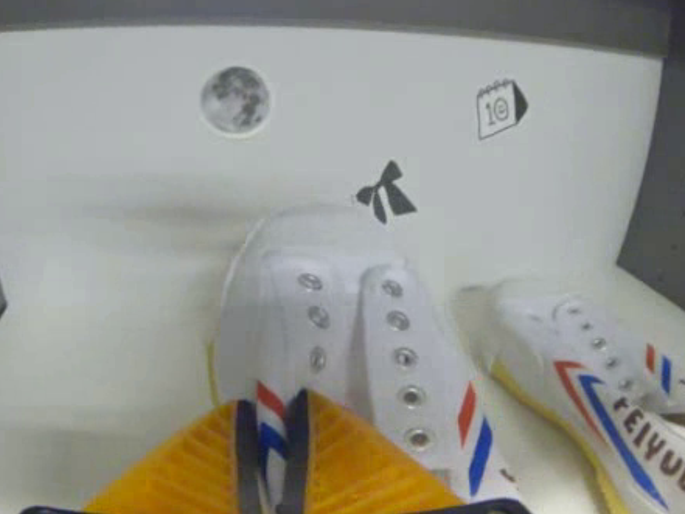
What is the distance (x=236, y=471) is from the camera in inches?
4.14

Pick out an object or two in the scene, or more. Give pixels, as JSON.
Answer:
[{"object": "shelf", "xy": [53, 395]}]

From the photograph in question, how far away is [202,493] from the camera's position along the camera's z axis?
0.096 metres

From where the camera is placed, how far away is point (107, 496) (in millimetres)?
88

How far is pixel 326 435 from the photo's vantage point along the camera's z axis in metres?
0.120

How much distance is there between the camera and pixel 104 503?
8.5 centimetres

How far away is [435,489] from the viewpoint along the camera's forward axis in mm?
100
